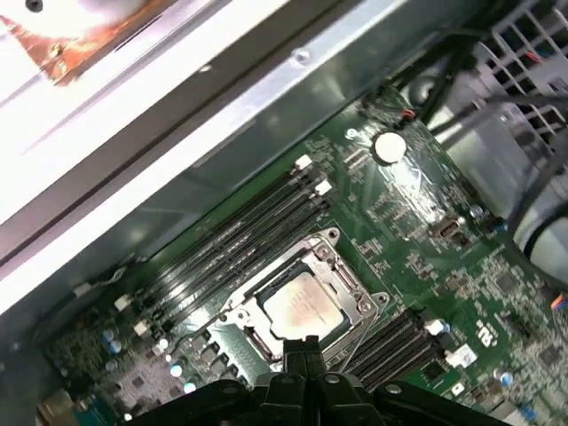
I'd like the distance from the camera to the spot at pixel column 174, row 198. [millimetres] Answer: 162 millimetres
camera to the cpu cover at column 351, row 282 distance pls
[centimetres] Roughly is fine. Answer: 23 centimetres
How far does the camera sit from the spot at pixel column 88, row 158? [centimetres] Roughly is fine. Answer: 9 centimetres
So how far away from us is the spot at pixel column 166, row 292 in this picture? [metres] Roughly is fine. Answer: 0.24 metres
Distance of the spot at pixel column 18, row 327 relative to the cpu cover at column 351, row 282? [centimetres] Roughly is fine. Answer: 19 centimetres
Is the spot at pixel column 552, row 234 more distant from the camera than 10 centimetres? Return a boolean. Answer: True
